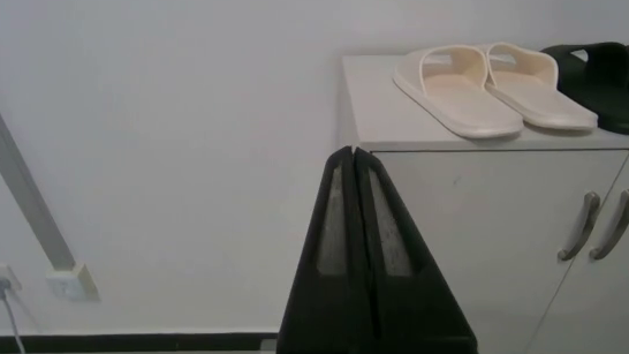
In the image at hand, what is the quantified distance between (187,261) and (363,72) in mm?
406

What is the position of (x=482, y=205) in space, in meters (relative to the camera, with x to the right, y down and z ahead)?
(0.126, 0.022, 0.278)

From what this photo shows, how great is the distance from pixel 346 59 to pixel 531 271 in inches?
10.93

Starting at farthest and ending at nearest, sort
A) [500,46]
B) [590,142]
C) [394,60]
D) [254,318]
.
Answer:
[254,318]
[394,60]
[500,46]
[590,142]

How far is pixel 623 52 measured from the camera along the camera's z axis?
0.305m

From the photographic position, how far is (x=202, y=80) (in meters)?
0.439

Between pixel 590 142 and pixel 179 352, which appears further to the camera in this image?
pixel 179 352

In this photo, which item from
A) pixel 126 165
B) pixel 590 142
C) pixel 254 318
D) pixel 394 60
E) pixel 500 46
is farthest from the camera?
pixel 254 318

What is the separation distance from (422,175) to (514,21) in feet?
0.927

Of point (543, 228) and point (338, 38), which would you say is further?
point (338, 38)

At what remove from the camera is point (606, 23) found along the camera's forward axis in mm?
424

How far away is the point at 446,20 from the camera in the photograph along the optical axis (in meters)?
0.415

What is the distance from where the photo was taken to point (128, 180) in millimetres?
507

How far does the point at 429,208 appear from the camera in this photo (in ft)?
0.906

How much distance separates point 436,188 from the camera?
26.7 cm

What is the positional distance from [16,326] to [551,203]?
0.842 meters

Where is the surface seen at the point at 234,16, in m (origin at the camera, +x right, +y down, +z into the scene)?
(-0.087, -0.174, 0.405)

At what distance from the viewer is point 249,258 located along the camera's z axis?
23.08 inches

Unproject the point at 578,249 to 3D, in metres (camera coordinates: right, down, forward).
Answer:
(0.218, 0.060, 0.301)

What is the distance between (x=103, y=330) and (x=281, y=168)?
1.558 ft

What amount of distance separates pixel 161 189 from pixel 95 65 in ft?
0.574

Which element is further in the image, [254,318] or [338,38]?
[254,318]

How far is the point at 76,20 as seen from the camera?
0.401m
